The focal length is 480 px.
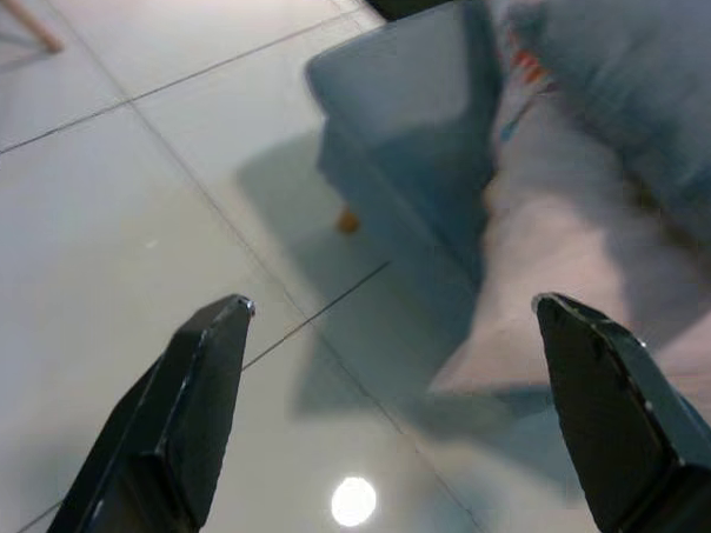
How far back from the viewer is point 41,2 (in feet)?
3.272

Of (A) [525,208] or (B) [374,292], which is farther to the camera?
(B) [374,292]

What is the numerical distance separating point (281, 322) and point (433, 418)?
1.004ft

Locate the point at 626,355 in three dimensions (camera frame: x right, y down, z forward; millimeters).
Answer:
(45, 15, 80)

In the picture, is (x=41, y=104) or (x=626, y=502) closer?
(x=626, y=502)

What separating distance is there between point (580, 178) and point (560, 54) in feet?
0.332

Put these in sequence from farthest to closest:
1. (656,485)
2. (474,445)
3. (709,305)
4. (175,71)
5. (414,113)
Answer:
1. (175,71)
2. (474,445)
3. (414,113)
4. (709,305)
5. (656,485)

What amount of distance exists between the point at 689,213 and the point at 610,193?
0.068 m

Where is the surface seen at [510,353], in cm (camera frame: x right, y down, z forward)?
(12.0, 6.7, 37.1)

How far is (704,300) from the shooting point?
1.195 ft

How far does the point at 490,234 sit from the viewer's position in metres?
0.426

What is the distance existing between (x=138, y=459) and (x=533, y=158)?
40.5 cm

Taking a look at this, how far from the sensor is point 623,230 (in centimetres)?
36.9

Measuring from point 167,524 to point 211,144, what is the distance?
0.951 metres

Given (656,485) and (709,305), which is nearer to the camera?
(656,485)

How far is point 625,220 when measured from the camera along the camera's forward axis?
37.0cm

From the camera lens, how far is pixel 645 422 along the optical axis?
0.230ft

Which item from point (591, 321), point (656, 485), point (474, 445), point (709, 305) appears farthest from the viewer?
point (474, 445)

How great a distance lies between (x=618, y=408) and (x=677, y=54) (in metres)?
0.314

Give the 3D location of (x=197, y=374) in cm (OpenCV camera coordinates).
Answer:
(-2.6, 1.8, 7.9)

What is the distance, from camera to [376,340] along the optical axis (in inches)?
33.61

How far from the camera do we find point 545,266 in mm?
373

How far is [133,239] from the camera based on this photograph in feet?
2.757
